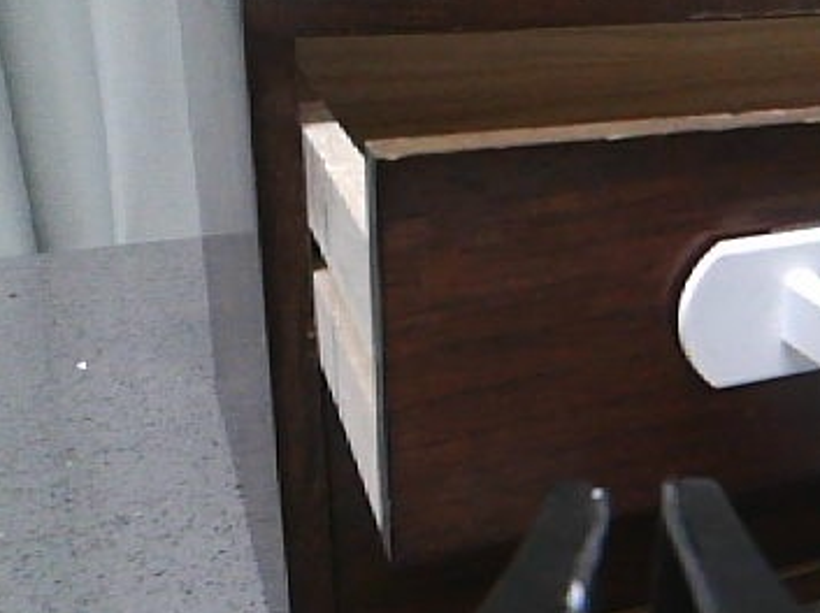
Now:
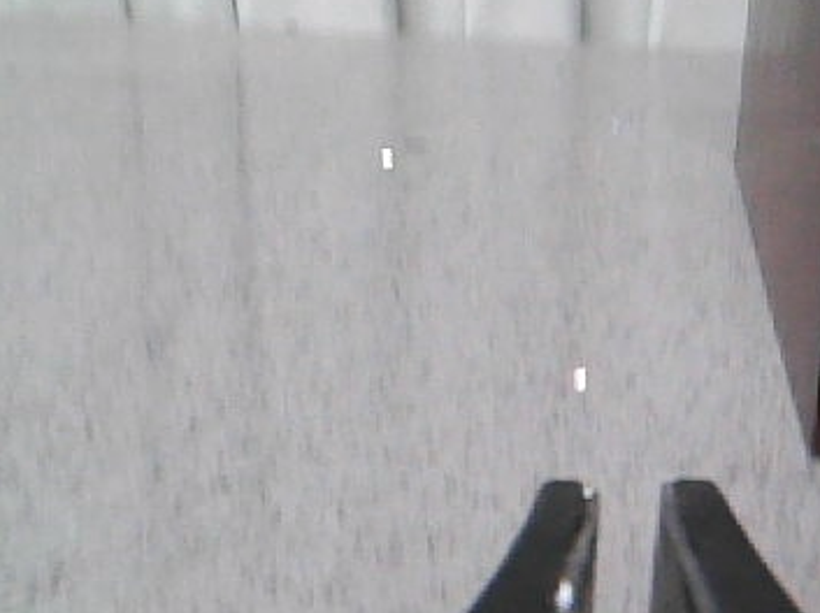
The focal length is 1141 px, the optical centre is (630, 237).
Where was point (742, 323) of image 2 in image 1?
[230, 595]
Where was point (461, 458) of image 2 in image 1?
out of view
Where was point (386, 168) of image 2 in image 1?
out of view
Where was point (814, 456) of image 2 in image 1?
out of view
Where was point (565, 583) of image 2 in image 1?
on the gripper
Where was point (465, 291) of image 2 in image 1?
out of view
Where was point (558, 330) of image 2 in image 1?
out of view
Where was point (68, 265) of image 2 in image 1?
out of view
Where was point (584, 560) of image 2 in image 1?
on the gripper
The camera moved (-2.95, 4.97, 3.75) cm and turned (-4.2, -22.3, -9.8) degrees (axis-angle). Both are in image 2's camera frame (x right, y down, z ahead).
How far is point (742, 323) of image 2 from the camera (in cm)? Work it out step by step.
In image 1: (230, 595)
Lens distortion: small
With the camera's turn undone = (230, 595) rotated by (4.2, 22.3, 9.8) degrees = (647, 455)
Disparity in y = 455 − 323 = 132 px
Pixels from centre = 455 − 237 = 218 px
Depth = (focal length × move down − pixels from centre × move ahead) ÷ disparity = (1141 × 4.97 − 218 × 3.75) ÷ 132 = (5670.77 − 817.5) ÷ 132 = 4853.27 ÷ 132 = 36.8 cm
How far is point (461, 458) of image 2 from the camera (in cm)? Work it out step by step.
In image 1: out of view, so can't triangulate
Depth by eye ≈ 29.9 cm
